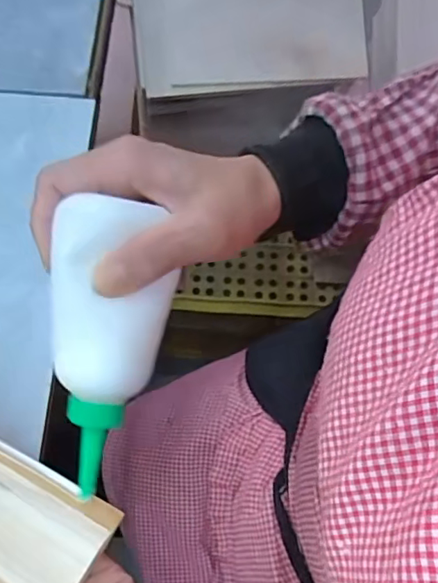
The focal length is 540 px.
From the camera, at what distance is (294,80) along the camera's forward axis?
0.522m

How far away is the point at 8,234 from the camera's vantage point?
404 millimetres

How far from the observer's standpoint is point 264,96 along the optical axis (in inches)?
21.29

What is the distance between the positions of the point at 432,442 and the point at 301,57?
42.7 cm

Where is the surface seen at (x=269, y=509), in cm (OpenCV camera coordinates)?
(3.7, 16.2, 38.0)

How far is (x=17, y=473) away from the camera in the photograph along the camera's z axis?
0.912ft

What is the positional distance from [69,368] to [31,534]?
0.315 ft

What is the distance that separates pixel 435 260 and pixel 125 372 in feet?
0.495

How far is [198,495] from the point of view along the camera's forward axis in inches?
18.21

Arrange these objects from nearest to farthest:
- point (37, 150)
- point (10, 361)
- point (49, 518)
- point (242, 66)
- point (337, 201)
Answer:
point (49, 518), point (337, 201), point (10, 361), point (37, 150), point (242, 66)

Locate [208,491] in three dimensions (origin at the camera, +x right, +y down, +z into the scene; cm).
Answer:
(-1.0, 17.8, 45.3)

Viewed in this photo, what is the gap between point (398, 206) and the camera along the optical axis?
244 millimetres

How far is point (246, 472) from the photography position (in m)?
0.421

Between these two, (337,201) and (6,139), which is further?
(6,139)

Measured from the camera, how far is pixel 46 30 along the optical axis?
18.32 inches

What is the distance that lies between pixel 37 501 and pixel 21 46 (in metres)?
0.366

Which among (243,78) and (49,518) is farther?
(243,78)

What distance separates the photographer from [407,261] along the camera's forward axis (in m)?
0.221

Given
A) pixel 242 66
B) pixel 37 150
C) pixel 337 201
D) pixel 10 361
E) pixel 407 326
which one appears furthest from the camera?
pixel 242 66

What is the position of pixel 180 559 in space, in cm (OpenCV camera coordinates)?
(-3.6, 24.8, 46.1)

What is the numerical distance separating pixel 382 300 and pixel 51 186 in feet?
0.546

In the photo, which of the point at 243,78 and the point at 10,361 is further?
the point at 243,78

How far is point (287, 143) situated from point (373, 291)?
124 millimetres
